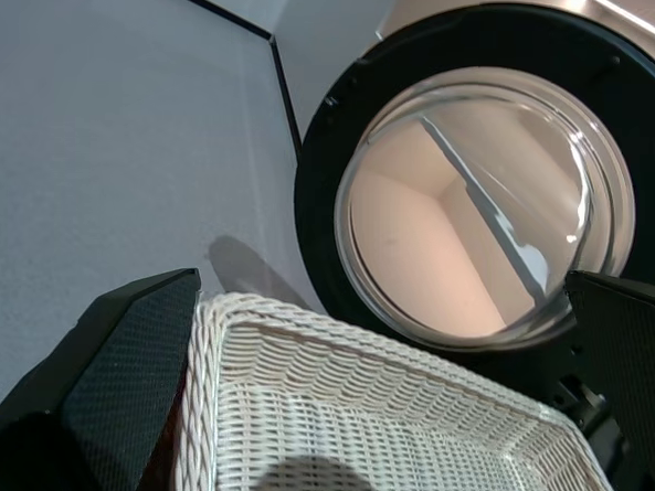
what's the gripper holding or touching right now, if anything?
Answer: looks like a white woven basket
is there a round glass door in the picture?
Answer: yes, there's a round glass door with a black rim around it.
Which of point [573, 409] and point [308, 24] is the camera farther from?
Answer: Point [308, 24]
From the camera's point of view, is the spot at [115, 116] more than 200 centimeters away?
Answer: No
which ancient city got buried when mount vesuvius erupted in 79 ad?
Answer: pompeii was buried under ash from the eruption, along with nearby herculaneum.
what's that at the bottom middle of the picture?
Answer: a white woven basket
